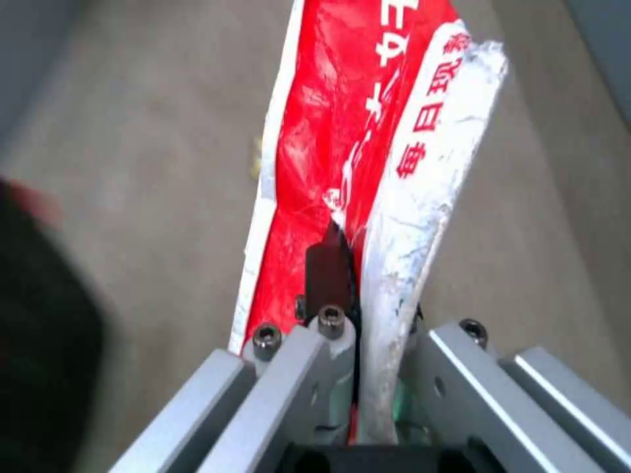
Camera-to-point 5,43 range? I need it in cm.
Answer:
Roughly 73.4cm from the viewpoint.
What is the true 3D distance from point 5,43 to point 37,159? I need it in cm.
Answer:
roughly 23.1cm
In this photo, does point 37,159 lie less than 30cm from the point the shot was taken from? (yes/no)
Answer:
No.
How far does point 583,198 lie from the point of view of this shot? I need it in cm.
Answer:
Approximately 44.7cm.
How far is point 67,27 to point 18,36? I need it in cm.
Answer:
Straight line: 15.3cm.
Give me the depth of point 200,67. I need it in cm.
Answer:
I'd estimate 74.0cm.
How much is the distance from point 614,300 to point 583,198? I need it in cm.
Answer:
Looks like 11.7cm.
